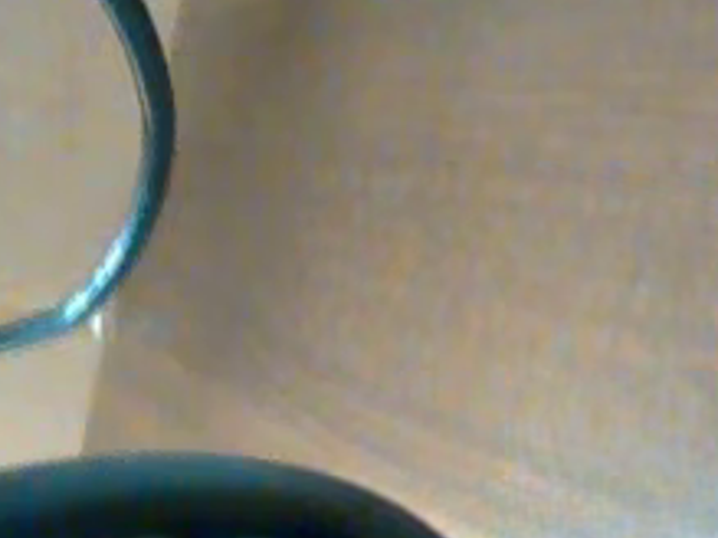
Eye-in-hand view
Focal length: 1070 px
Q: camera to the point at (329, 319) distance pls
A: 0.624 m
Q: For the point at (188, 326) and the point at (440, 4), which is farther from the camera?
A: The point at (188, 326)
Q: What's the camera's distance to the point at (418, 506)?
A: 0.521 m
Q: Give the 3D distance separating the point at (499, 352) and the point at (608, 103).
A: 0.119 m
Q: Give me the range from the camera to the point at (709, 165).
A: 0.416 m
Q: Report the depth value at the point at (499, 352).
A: 0.493 m
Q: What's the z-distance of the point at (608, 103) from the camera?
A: 0.470 m
